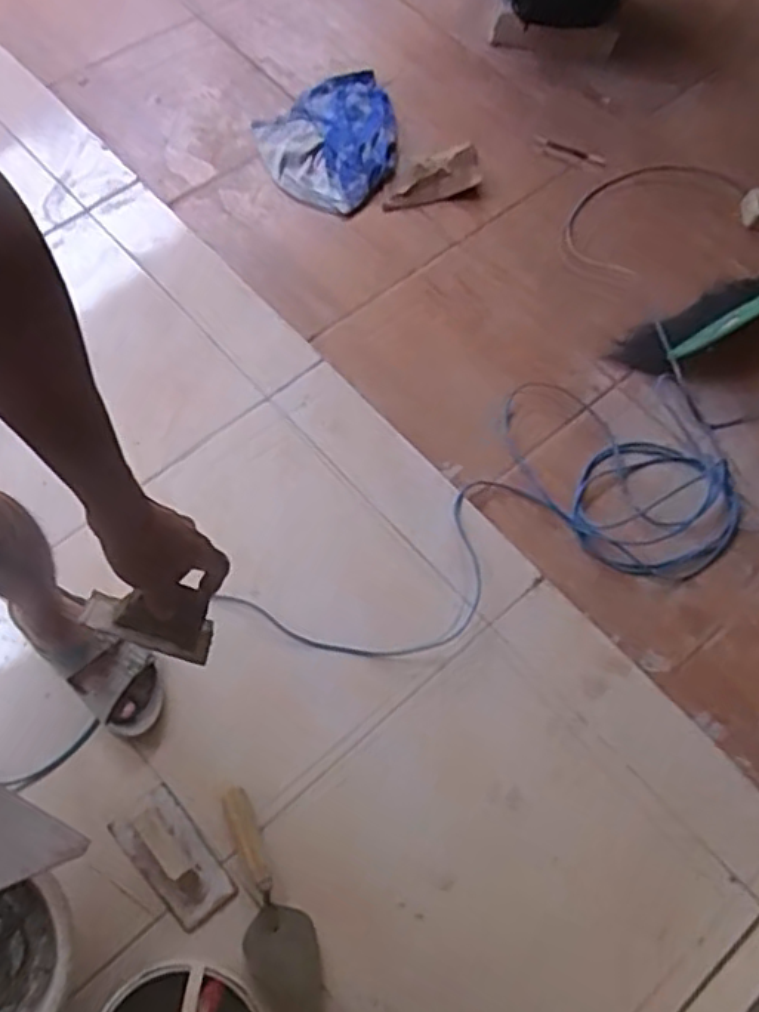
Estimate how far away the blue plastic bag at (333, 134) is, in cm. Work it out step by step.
Edges: (271, 177), (392, 103)
True size ≈ 26.4 cm
Size in pixels = √((392 − 271)² + (177 − 103)²) = 142 px
Focal length ≈ 830 px
Distance from the camera = focal length × true size ÷ size in pixels = 830 × 26.4 ÷ 142 = 154.3 cm
